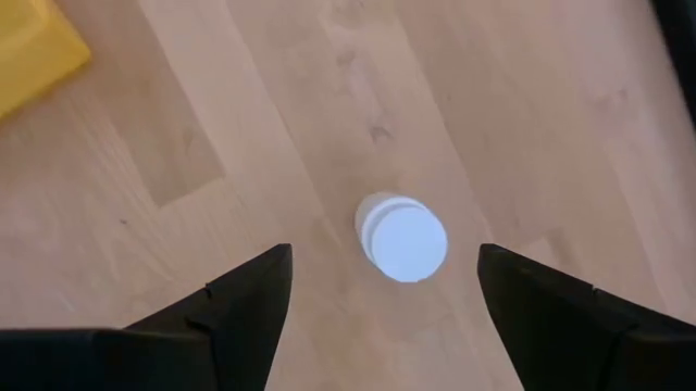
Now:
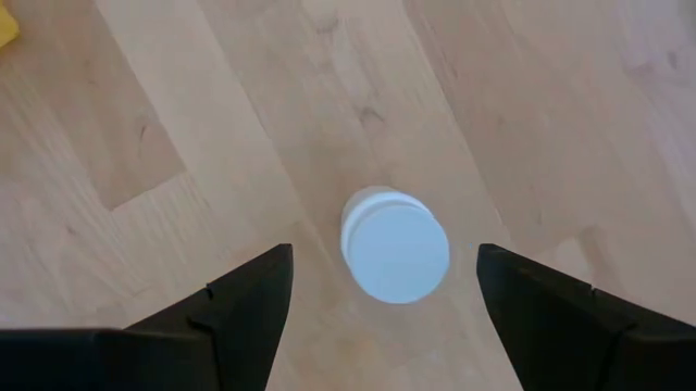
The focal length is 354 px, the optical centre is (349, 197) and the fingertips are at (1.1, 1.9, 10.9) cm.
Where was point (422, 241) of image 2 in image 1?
[428, 234]
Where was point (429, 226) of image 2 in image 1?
[431, 224]
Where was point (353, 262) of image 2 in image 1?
[374, 254]
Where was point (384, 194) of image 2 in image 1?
[395, 198]
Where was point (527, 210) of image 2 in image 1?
[508, 212]
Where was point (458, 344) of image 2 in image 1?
[450, 322]
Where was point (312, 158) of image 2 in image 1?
[331, 166]
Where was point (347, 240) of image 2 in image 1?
[367, 235]
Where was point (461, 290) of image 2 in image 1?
[454, 276]
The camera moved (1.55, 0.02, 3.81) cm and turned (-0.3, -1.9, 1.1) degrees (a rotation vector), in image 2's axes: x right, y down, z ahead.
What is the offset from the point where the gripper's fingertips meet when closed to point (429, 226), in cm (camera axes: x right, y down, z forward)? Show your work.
Match in image 1: (431, 224)
Lens distortion: small
Without the rotation = (431, 224) rotated by (0.3, 1.9, -1.1) degrees = (444, 221)
Parallax in x = 444 - 429 = 15 px
Pixels from centre = 444 - 349 = 95 px
Depth = (focal length · move right - pixels from centre · move ahead) / parallax = (354 · 1.55 - 95 · 3.81) / 15 = (548.7 - 361.95) / 15 = 186.75 / 15 = 12.4 cm
Right of the camera = (x - centre x) · depth / focal length = (429 - 349) · 12.4 / 354 = 2.8 cm
Down from the camera = (y - centre y) · depth / focal length = (226 - 197) · 12.4 / 354 = 1.0 cm
From the fingertips = (right, down, depth) - fingertips = (2.8, 1.0, 12.4) - (1.1, 1.9, 10.9) = (1.7, -0.9, 1.5) cm
Would closing now pinch that exact spot? no
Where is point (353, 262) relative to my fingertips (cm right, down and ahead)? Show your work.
Match in image 1: (374, 254)
Lens distortion: small
Without the rotation = (374, 254) rotated by (0.3, 1.9, -1.1) degrees = (387, 252)
Parallax in x = 387 - 353 = 34 px
Pixels from centre = 387 - 349 = 38 px
Depth = (focal length · move right - pixels from centre · move ahead) / parallax = (354 · 1.55 - 38 · 3.81) / 34 = (548.7 - 144.78) / 34 = 403.92 / 34 = 11.9 cm
Right of the camera = (x - centre x) · depth / focal length = (353 - 349) · 11.9 / 354 = 0.1 cm
Down from the camera = (y - centre y) · depth / focal length = (262 - 197) · 11.9 / 354 = 2.2 cm
From the fingertips = (right, down, depth) - fingertips = (0.1, 2.2, 11.9) - (1.1, 1.9, 10.9) = (-1.0, 0.3, 1.0) cm
Would closing now pinch that exact spot? maybe
